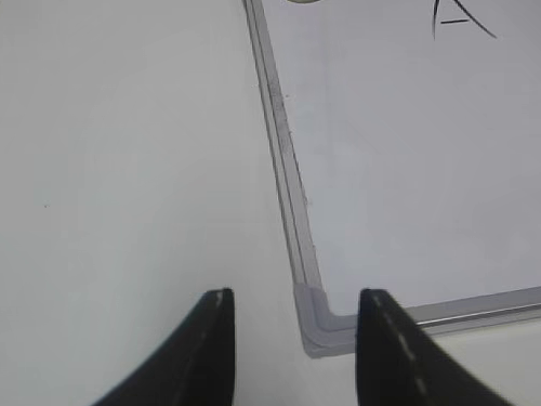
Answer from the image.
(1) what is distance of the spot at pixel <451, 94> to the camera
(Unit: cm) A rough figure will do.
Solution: 46 centimetres
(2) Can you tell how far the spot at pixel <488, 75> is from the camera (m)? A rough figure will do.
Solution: 0.47 metres
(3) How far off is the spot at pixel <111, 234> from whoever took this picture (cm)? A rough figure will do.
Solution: 42 centimetres
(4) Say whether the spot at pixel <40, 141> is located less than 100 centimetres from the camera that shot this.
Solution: yes
